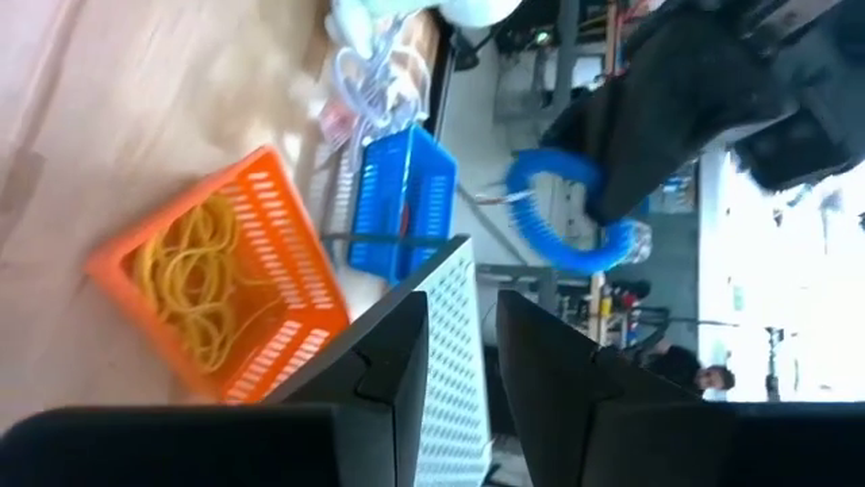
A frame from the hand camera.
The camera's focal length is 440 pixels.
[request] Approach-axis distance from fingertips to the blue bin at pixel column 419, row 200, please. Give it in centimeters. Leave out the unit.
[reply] 39.3
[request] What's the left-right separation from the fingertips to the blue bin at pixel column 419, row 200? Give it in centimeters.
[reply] 2.3 left
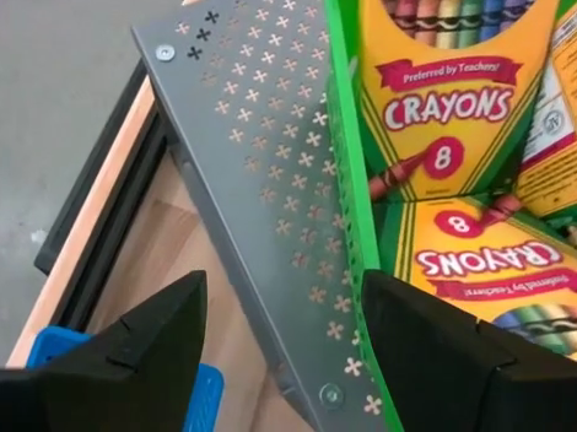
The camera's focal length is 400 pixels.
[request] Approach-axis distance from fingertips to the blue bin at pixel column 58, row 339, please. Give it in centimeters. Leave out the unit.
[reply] 9.7
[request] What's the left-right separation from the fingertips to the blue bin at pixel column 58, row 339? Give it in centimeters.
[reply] 12.4 left
